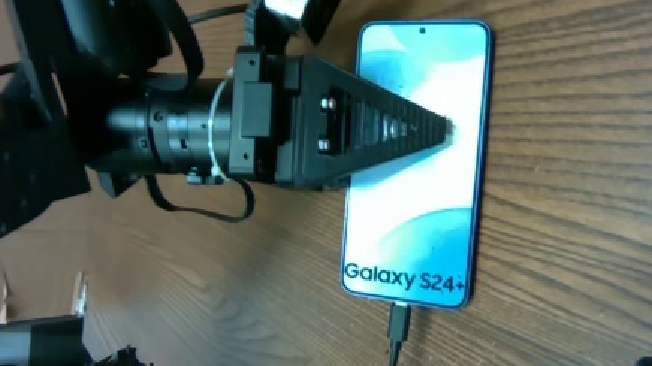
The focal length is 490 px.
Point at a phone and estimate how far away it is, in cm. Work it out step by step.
Location: (410, 226)
Edges: (405, 301), (428, 21)
Size in the image = sqrt((428 - 405)**2 + (301 - 21)**2) = 281 px
True size ~ 16.2 cm
Depth = focal length * true size / size in the image = 490 * 16.2 / 281 = 28.2 cm
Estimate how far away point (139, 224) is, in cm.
65.4
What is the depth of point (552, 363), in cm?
23.7
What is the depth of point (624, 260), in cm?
21.5
